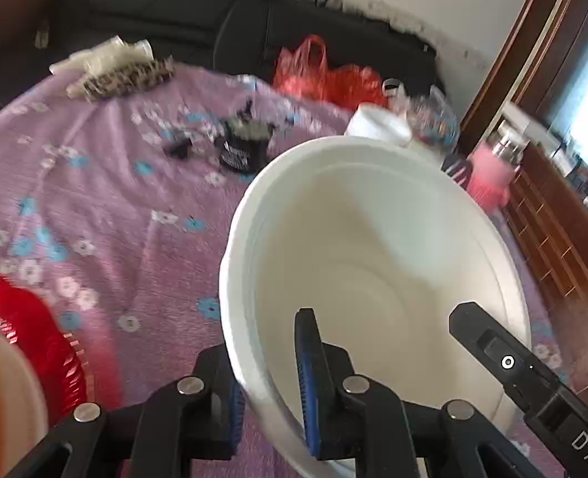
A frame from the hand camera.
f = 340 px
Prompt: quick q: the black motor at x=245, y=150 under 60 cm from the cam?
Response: Yes.

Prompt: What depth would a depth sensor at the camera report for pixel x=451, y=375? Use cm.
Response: ~14.9 cm.

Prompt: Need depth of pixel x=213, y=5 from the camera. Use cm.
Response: ~111.6 cm.

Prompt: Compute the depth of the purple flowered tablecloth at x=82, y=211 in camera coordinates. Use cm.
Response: ~28.9 cm.

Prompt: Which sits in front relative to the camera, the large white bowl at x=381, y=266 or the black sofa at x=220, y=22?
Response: The large white bowl.

